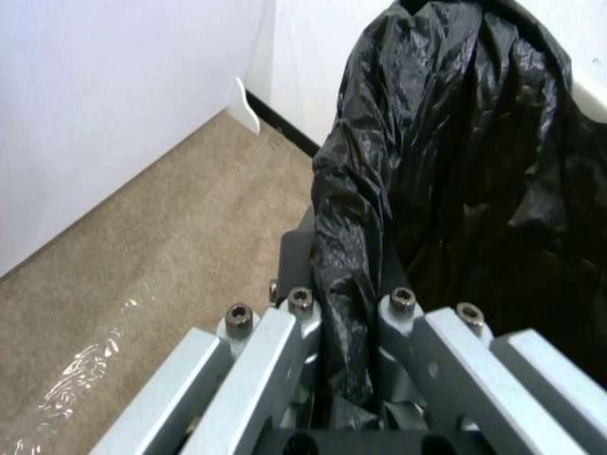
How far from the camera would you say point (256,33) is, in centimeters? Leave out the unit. 111.3
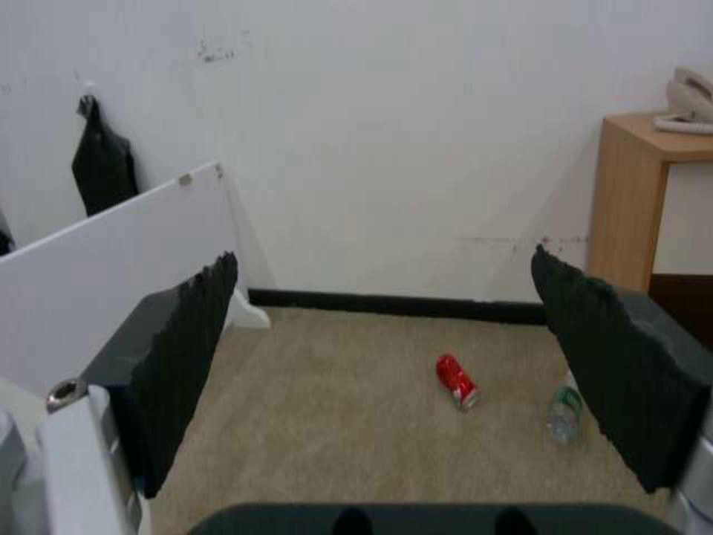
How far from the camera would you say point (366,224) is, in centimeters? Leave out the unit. 114.0
